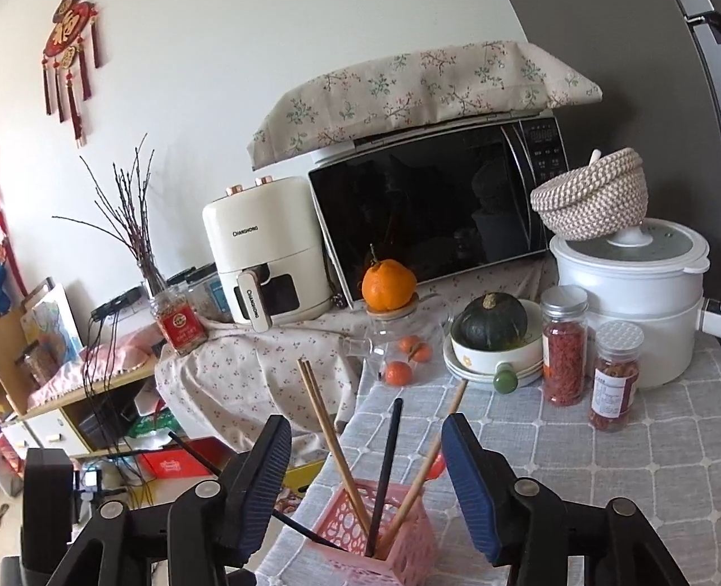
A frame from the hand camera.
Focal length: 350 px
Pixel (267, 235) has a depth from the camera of 63.3 centimetres.
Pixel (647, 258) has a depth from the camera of 29.5 centimetres.
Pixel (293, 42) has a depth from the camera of 73.6 centimetres.
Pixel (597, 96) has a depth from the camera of 40.6 centimetres.
